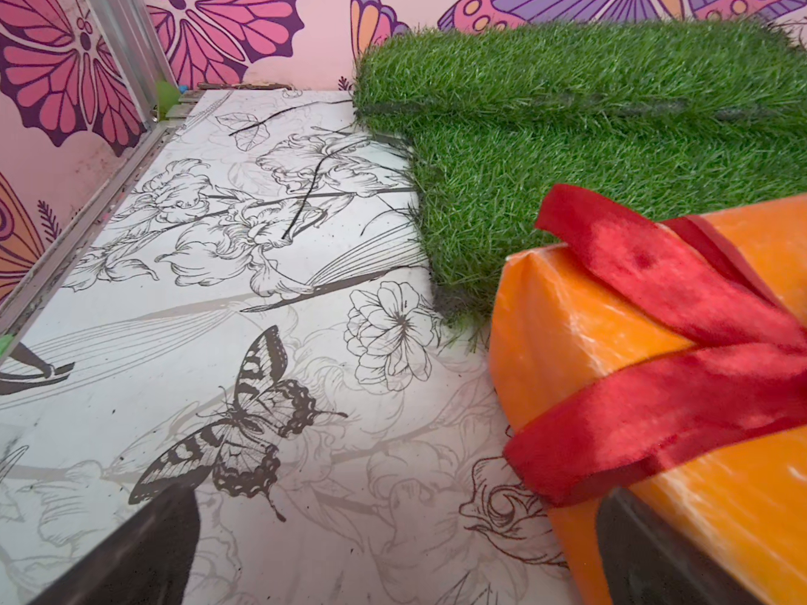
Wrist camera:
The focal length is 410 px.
Give the two-axis move, ignoring depth, that centers the gripper on the orange box at (x=792, y=505). Answer: 87 mm to the right / 5 mm up.
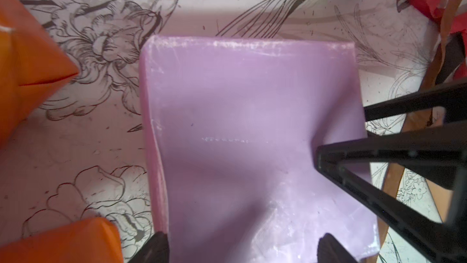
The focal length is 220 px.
Give the two-axis move, ignoring depth, that centers the gripper on the lilac box at (x=243, y=105). Answer: 1 mm to the left / 43 mm up.
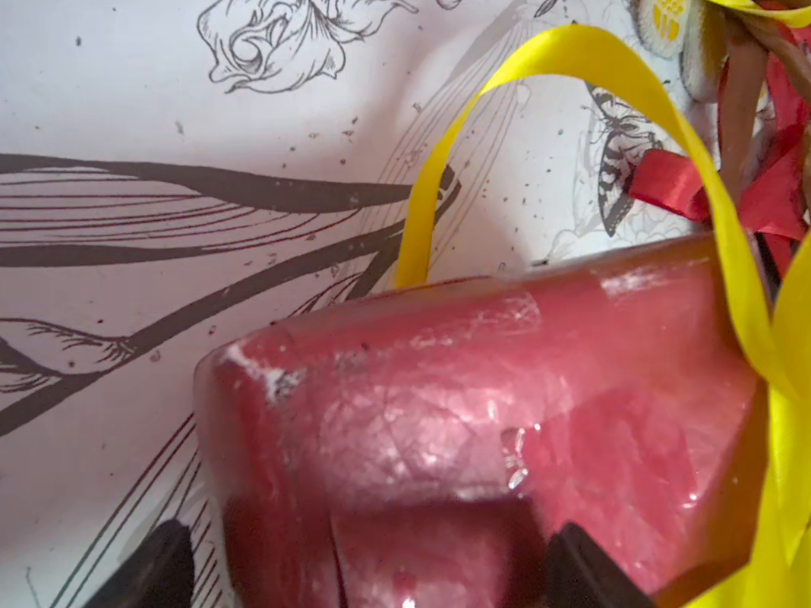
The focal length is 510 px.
Give the two-axis move, ignoring depth, that centers the gripper on the dark red gift box at (x=418, y=425). Answer: 8 mm to the right / 28 mm up.
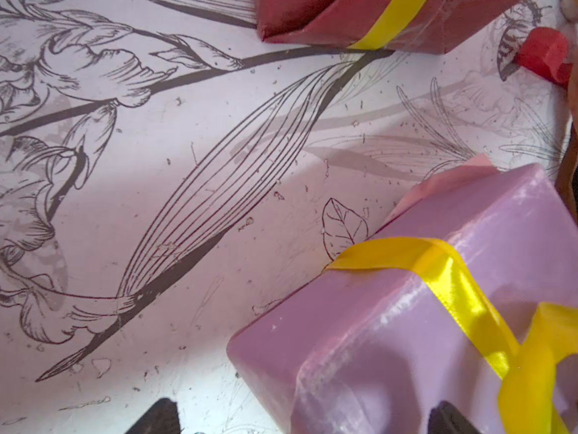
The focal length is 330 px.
Give the two-axis move, ignoring depth, that centers the gripper on the lilac box at (x=356, y=355). Answer: 15 mm to the right / 13 mm up.
